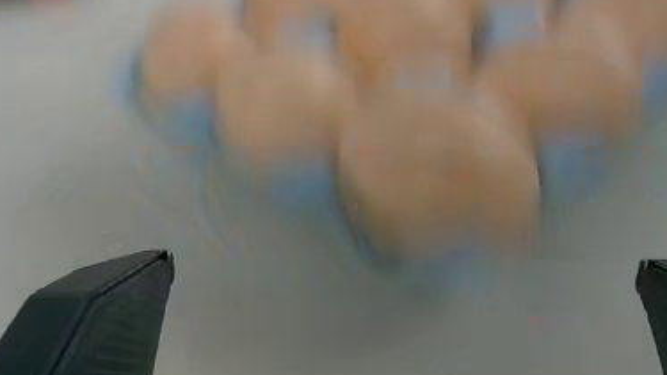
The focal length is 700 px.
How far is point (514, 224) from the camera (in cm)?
17.1
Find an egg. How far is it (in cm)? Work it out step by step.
Position in the image: (438, 173)
Edges: (338, 181), (535, 170)
Span in the image = √((535 - 338)² + (181 - 170)²) = 197 px
True span ≈ 4.9 cm
Distance from the camera = focal length × true span / span in the image = 700 × 4.9 / 197 = 17.4 cm
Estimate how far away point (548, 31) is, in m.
0.208
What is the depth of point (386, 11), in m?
0.206
